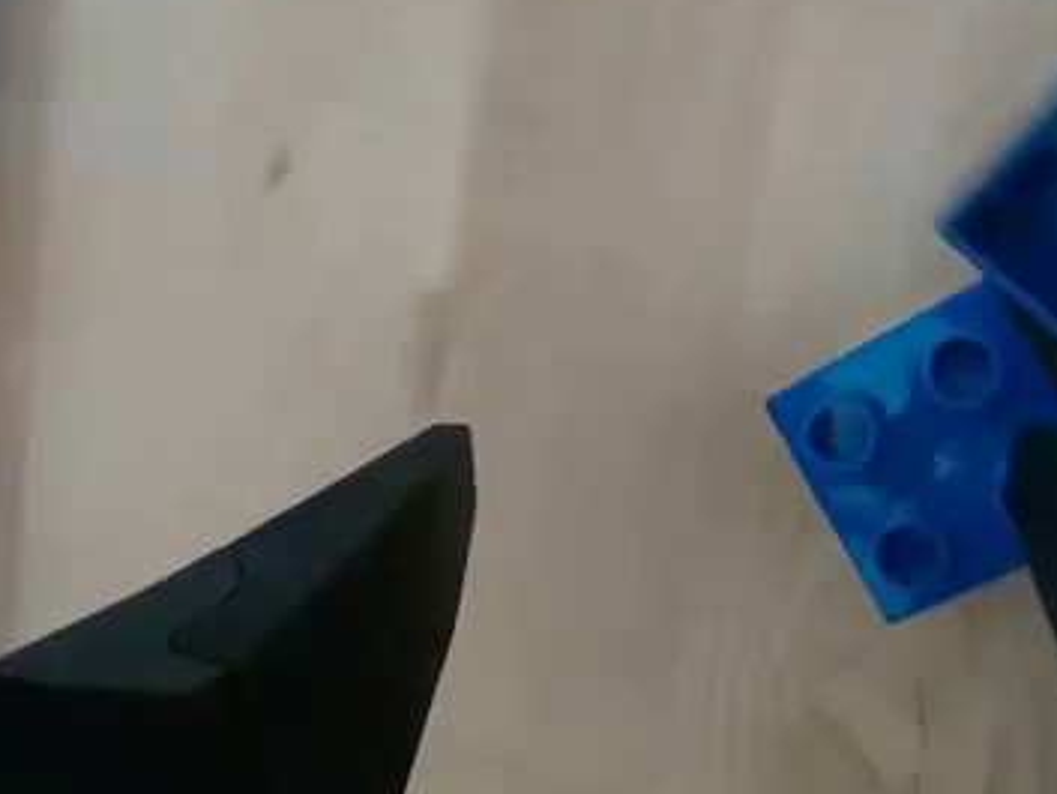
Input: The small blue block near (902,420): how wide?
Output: 2.9 cm
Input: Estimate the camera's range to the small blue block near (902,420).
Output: 11.1 cm
